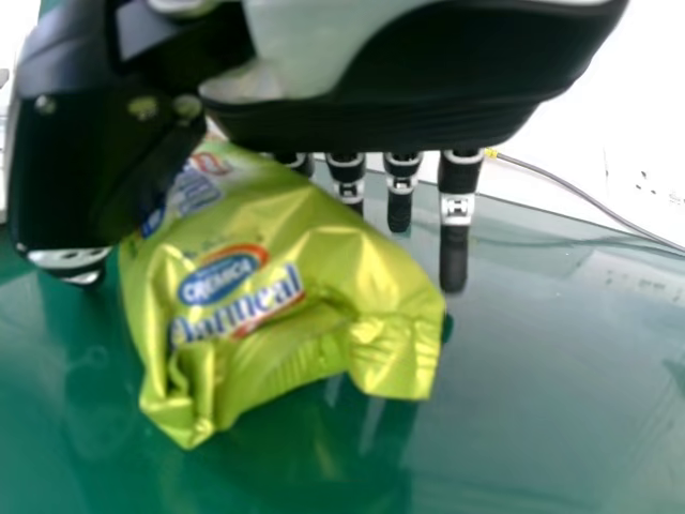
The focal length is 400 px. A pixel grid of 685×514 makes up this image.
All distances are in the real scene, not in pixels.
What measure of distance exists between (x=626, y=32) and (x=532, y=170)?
0.26 meters

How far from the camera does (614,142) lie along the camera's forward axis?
0.48m

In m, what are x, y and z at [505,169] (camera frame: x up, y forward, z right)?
(0.103, 0.453, 0.166)

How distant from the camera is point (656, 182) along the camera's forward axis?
0.44m

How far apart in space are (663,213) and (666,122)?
15.7 cm

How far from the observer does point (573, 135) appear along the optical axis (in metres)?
0.49

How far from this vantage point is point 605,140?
0.48 metres

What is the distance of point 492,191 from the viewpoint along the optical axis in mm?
436

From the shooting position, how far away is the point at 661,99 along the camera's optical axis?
44.6cm

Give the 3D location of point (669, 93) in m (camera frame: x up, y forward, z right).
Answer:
(0.229, 0.440, 0.425)

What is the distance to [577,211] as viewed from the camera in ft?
1.36

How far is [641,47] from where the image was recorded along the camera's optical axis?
0.43 metres

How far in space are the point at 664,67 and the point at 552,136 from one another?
0.673 ft

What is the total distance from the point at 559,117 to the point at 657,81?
0.16 metres

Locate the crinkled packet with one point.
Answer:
(290, 312)
